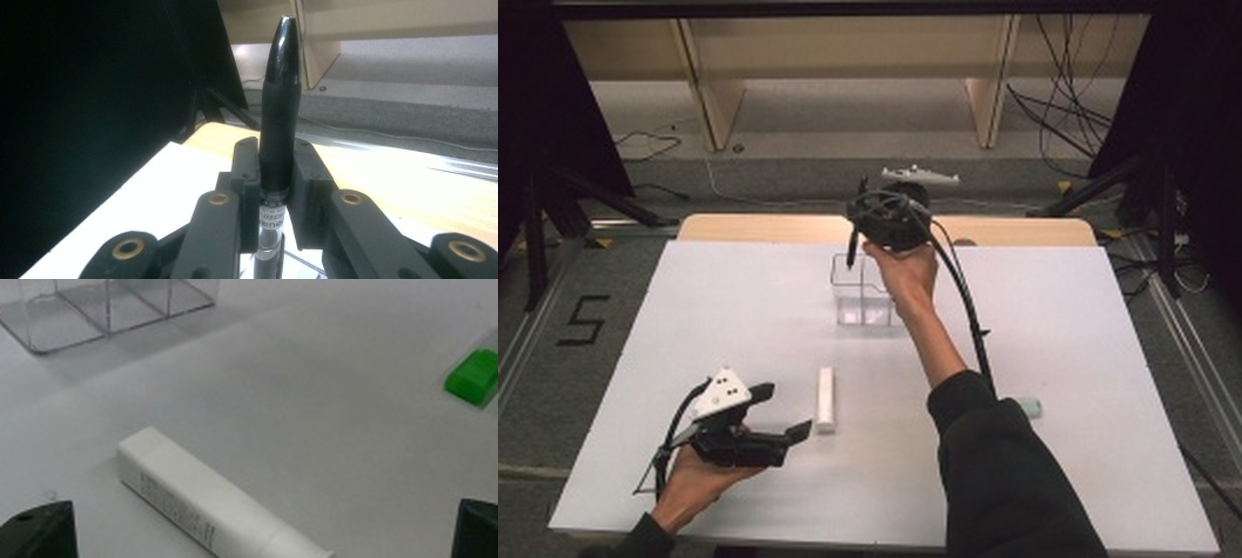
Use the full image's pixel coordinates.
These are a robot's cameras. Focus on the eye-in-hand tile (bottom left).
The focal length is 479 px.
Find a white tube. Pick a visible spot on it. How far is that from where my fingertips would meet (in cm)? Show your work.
Where the fingertips would meet: at (270, 519), depth ≈ 11.2 cm
White tube: at (223, 519), depth ≈ 16.1 cm
Forward = object depth - fingertip depth = 16.1 - 11.2 = 4.9 cm
Right of the fingertips ≈ -1.1 cm
Down from the fingertips ≈ 0.3 cm
Distance = sqrt(forward^2 + right^2 + down^2) = sqrt(4.9^2 + (-1.1)^2 + 0.3^2) = 5.0 cm
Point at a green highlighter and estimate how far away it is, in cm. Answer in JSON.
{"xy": [492, 361], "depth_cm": 27.9}
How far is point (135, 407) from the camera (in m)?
0.23
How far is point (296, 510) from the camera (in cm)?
19.6
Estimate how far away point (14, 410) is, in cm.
21.4
